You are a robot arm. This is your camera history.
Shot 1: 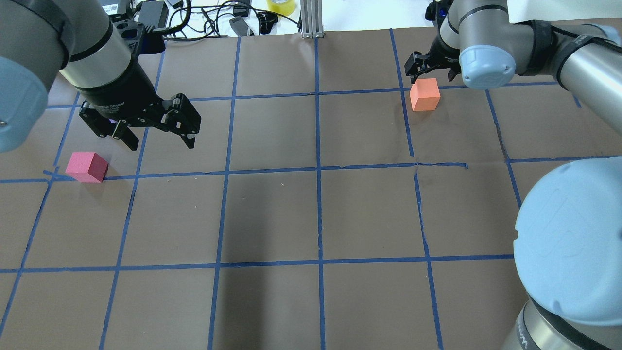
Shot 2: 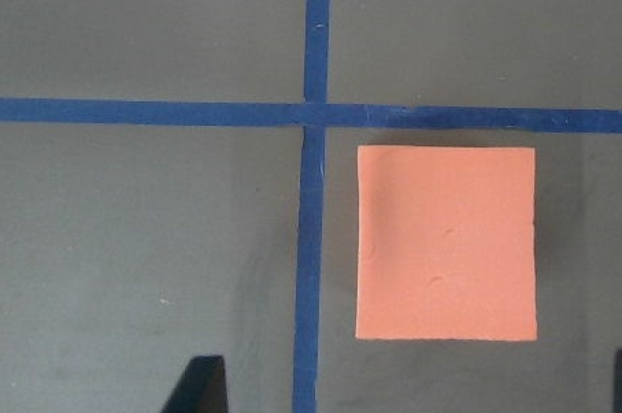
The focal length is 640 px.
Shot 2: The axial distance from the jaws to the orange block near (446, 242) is 5 centimetres.
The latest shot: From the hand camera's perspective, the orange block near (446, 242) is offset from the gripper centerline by 2 centimetres up.
